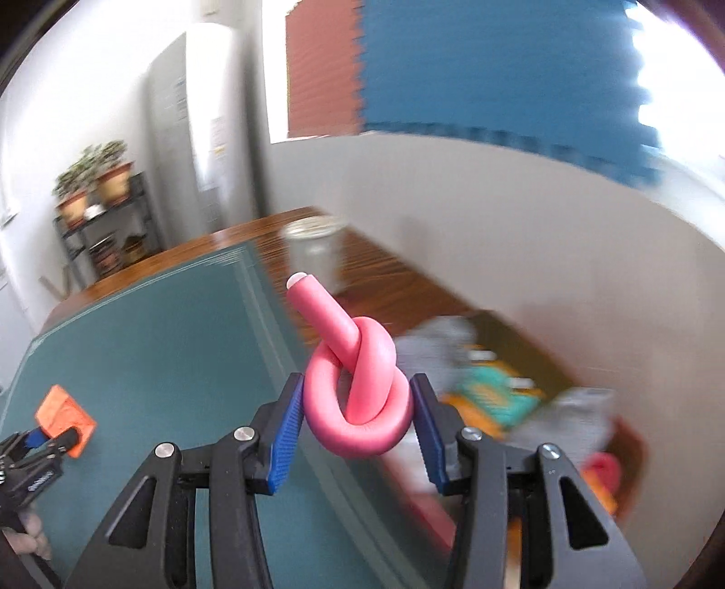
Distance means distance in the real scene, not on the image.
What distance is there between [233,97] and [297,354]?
1.421 m

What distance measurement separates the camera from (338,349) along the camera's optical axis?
12.0cm

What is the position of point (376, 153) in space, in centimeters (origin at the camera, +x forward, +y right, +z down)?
(46.6, 4.0, -29.0)

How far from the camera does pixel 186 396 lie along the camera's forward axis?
0.274 meters

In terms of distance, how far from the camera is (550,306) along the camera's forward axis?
0.872 feet

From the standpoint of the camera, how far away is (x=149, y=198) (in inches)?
51.77

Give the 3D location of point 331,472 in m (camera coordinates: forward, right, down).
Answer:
(0.207, -0.020, 0.140)

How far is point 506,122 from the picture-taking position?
254mm

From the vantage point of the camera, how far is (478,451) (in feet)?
0.208

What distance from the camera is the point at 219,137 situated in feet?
3.447

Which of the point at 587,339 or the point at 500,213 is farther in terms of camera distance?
the point at 500,213

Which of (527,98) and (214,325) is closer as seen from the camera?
(527,98)

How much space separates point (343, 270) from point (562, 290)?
35.2cm

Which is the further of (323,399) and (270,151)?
(270,151)

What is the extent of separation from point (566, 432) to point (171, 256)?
0.844 m

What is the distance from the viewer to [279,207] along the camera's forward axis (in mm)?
1259

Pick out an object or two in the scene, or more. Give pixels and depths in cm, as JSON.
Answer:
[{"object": "knotted pink foam tube", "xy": [358, 390], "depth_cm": 10.5}]
